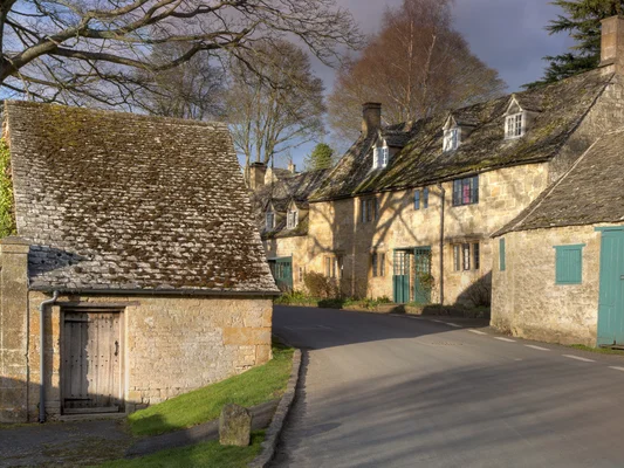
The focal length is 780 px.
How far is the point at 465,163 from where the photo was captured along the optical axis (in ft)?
105

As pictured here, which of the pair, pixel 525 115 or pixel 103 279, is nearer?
pixel 103 279

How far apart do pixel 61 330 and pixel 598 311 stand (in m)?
13.2

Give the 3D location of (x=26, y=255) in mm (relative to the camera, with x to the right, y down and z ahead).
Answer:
(-5986, 454, 16288)

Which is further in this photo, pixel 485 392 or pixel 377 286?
pixel 377 286

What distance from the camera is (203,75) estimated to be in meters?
36.9

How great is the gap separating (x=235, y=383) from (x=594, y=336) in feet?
32.2

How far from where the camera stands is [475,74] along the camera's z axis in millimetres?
45409

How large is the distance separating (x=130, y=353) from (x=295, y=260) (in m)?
28.2

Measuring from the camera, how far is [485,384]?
13607 mm

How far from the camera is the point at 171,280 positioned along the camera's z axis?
17.5 meters

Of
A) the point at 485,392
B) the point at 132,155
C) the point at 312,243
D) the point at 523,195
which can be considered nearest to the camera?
the point at 485,392

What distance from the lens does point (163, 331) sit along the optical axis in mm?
17306

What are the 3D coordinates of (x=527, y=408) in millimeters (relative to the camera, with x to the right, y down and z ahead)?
(3181, 2585, 11530)

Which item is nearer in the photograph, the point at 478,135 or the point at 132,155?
the point at 132,155

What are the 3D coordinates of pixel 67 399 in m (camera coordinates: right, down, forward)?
(-5.35, 3.62, 17.00)

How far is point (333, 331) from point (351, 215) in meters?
17.4

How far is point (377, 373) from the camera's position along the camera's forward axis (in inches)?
591

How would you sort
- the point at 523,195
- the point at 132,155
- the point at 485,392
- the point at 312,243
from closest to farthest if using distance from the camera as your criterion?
the point at 485,392, the point at 132,155, the point at 523,195, the point at 312,243

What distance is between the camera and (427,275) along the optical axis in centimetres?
3400

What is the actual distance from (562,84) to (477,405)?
2281 cm

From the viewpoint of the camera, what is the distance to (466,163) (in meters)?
31.9

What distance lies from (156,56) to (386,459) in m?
16.8
